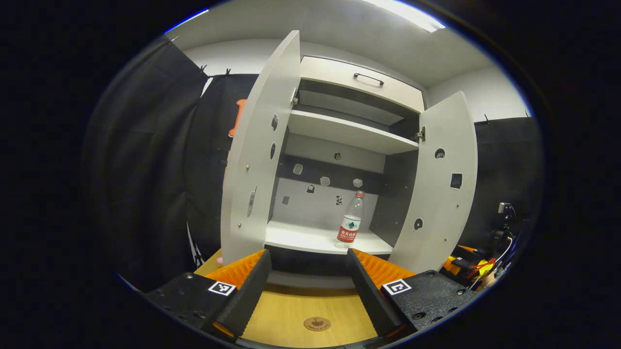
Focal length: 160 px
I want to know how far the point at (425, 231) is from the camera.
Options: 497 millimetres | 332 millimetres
332 millimetres
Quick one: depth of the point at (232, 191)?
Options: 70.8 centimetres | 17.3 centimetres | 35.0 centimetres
17.3 centimetres
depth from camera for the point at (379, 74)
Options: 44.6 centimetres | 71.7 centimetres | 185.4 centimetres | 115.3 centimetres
44.6 centimetres
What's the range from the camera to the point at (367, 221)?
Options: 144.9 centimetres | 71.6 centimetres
71.6 centimetres
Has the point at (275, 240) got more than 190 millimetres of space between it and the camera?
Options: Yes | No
Yes
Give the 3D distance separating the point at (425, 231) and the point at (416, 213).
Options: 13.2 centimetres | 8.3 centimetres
8.3 centimetres
